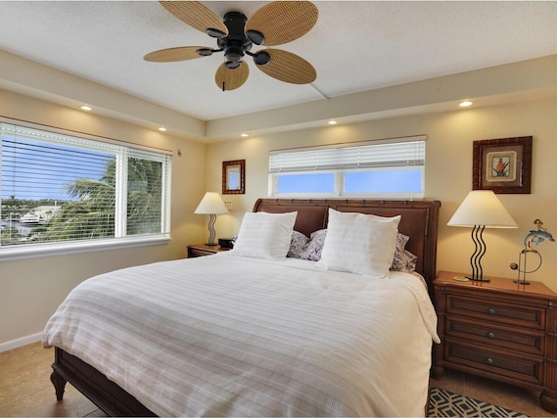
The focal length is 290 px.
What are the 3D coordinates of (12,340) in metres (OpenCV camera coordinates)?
(-2.41, 1.18, 2.54)

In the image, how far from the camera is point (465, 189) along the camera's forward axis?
2744 millimetres

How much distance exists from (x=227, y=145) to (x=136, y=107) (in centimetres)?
137

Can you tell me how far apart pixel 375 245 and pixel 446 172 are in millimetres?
1165

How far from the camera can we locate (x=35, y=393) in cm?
197

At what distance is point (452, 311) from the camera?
2.32 meters

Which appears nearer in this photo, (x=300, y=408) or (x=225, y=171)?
(x=300, y=408)

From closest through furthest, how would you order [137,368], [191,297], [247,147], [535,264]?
[137,368]
[191,297]
[535,264]
[247,147]

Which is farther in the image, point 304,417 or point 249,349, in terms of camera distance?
point 249,349

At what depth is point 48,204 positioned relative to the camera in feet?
9.23

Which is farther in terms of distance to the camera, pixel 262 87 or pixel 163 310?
pixel 262 87

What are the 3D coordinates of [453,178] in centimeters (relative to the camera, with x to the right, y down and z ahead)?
(164, -29, 280)

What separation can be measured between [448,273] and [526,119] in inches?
57.3

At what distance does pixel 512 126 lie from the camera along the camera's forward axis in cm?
258

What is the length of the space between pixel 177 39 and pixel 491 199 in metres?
2.68

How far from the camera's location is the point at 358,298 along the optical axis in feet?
5.42

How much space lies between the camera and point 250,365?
104cm

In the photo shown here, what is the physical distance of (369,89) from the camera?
2927 mm

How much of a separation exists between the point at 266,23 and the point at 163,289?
1564 millimetres

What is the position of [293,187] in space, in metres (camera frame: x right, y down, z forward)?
(0.18, -0.28, 3.75)

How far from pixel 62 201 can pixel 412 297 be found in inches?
131

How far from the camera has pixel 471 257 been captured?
2682mm

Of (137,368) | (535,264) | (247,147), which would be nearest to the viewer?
(137,368)
